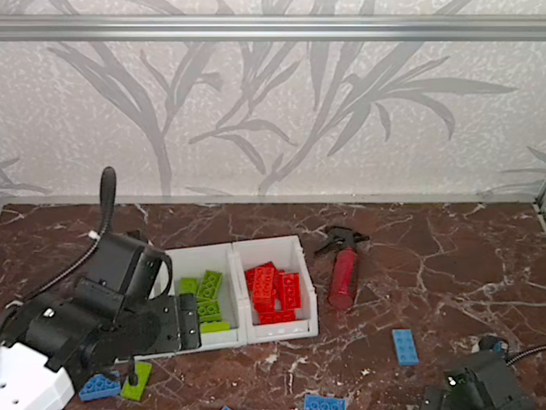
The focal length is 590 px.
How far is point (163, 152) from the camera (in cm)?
118.7
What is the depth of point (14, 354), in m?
0.494
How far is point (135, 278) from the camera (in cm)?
58.3
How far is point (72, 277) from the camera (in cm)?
58.0
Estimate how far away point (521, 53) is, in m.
1.026
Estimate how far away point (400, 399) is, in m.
0.941
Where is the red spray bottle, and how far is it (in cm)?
(343, 292), 104.4 cm
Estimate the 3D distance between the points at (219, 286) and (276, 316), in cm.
12.0
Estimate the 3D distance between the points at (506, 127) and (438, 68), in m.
0.209
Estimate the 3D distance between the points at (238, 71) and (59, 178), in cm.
44.8
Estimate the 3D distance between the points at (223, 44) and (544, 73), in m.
0.572
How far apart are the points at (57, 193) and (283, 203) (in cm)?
48.0
